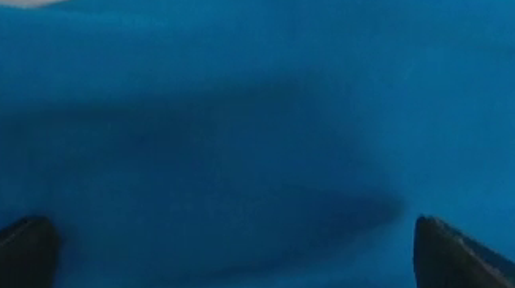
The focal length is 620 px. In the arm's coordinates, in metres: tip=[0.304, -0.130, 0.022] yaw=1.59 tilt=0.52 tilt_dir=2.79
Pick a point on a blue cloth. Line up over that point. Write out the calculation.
Blue cloth: pixel (232, 138)
Where the gripper would land: (225, 211)
Offset right in the picture ≈ 0.002 m
Offset up in the picture ≈ 0.020 m
Picture right, in the arm's axes = (cos(yaw), sin(yaw)) = (cos(1.59), sin(1.59)) = (-0.019, 1.000)
Picture up, in the arm's axes = (-sin(yaw), cos(yaw)) = (-1.000, -0.019)
Move = offset right × picture right + offset up × picture up = 0.002 × (-0.019, 1.000) + 0.020 × (-1.000, -0.019) = (-0.020, 0.002) m
New position = tip + move = (0.304, -0.130) + (-0.020, 0.002) = (0.284, -0.128) m
Distance to move = √((-0.020)² + 0.002²) = 0.02010 m
Lined up to begin with (within 0.02 m)? 0.02010 ≥ 0.02, so no
